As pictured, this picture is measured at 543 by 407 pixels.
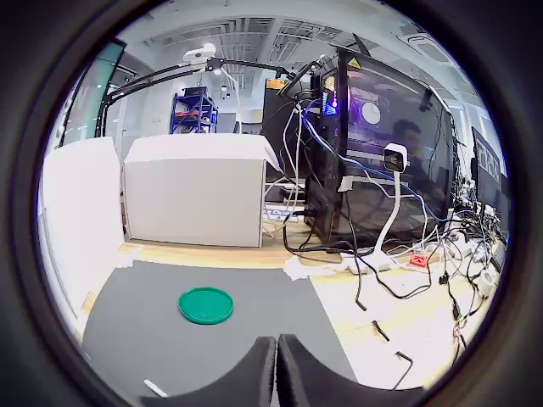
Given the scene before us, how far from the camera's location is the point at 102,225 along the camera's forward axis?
352 mm

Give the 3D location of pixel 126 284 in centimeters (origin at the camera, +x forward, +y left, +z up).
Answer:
(31.9, 26.3, -13.3)

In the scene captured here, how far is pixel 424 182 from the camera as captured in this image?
0.500 m

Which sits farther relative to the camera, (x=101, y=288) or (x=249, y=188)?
(x=249, y=188)

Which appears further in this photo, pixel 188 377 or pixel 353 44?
pixel 353 44

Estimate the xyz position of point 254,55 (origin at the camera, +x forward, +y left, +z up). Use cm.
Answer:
(395.2, 42.3, 329.5)

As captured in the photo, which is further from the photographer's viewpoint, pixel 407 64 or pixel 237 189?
pixel 407 64

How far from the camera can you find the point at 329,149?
47.0 centimetres

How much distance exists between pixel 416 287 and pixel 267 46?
4.146m

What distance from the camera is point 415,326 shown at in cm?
24.7

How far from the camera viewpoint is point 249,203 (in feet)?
1.618

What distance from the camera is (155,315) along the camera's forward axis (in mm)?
267

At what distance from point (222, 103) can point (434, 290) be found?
5263 millimetres

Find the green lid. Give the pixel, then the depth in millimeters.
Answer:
(205, 306), 310 millimeters

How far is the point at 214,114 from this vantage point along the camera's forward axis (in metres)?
4.684

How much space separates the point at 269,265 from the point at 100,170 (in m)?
0.406

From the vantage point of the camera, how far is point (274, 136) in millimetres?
622

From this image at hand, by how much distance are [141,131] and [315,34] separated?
3833mm
